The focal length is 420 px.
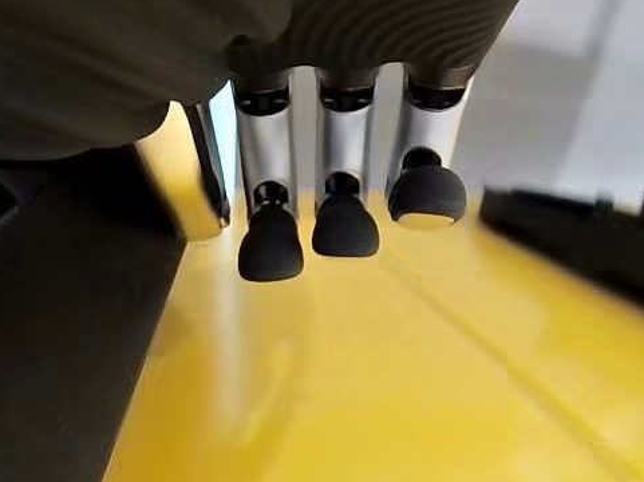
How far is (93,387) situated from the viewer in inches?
3.05

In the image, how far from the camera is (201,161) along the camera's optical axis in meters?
0.103

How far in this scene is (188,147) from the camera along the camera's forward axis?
97mm

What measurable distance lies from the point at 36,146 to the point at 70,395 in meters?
0.042

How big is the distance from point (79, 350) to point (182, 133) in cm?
4.9

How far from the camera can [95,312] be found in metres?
0.085

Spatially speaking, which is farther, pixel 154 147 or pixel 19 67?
pixel 154 147

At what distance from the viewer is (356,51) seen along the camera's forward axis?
0.278 feet

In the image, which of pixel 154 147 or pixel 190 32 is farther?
pixel 154 147

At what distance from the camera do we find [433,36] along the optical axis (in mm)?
83

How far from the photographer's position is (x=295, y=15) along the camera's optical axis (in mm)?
75

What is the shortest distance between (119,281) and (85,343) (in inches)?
0.70

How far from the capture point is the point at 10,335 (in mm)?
68

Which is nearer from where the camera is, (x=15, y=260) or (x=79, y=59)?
(x=79, y=59)

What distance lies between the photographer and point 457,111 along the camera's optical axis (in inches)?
4.84

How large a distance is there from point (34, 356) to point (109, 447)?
0.071ft

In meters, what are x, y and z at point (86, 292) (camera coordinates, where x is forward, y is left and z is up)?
(0.086, 0.048, -0.011)

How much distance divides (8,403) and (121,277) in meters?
0.036

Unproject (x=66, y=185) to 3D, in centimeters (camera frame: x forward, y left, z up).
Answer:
(9.3, 5.6, 1.2)

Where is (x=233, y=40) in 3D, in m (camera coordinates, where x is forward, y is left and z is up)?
(0.064, 0.013, 0.029)
